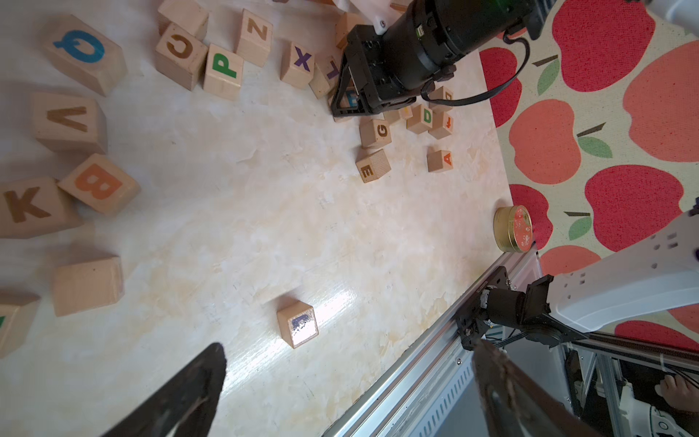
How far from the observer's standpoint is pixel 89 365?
0.580ft

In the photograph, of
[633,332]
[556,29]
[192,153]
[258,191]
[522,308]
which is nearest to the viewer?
[192,153]

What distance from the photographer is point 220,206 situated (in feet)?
0.772

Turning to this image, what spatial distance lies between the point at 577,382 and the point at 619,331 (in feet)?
0.850

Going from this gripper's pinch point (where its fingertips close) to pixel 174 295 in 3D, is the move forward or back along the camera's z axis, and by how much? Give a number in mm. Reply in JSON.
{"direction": "forward", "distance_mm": 114}

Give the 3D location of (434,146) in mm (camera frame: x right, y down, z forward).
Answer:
(162, -113, 440)

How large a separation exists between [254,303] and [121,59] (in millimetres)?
219

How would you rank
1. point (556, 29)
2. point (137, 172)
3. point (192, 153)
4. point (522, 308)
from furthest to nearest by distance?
point (556, 29)
point (522, 308)
point (192, 153)
point (137, 172)

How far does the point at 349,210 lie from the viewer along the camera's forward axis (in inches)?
12.63

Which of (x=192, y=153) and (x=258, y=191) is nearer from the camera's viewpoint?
(x=192, y=153)

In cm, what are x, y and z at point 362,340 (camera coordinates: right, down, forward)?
(2.2, 15.2, 31.4)

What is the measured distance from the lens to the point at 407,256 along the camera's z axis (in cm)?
37.5

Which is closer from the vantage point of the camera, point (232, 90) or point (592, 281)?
point (232, 90)

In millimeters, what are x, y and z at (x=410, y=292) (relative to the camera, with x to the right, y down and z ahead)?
(100, 112, 372)

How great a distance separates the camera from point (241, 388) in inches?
9.13

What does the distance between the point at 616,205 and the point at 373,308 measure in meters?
0.597

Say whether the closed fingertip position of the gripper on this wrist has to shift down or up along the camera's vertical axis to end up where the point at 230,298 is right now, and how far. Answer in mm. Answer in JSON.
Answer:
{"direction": "down", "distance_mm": 25}

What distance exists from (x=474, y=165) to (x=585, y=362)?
78.6 centimetres

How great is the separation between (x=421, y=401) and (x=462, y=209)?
0.312 metres

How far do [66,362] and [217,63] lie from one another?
0.243 meters

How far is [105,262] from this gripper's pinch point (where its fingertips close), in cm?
17.8

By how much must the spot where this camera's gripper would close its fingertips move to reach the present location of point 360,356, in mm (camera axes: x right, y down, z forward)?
(20, 119, 216)

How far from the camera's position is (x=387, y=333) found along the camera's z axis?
0.339 m

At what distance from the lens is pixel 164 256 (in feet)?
0.682

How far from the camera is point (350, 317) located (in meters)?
0.307

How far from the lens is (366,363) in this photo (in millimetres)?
315

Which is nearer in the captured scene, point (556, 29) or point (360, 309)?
point (360, 309)
